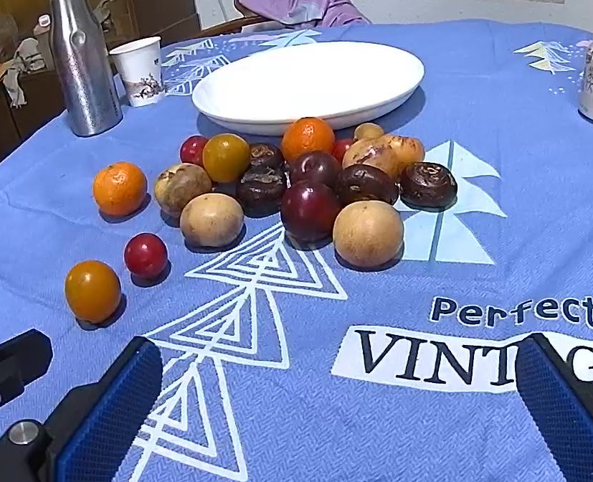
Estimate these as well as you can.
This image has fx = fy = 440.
Tell me the distance from the viewpoint to the surface at column 410, row 144. Measure in centimeters. Digits only.
Answer: 32.4
Give me the range from the camera to the surface at column 145, row 181. Measure in centimeters. Digits only.
Answer: 35.9
Is the surface at column 543, row 166 nearer the camera than the surface at column 378, row 64 is? Answer yes or no.
Answer: Yes.
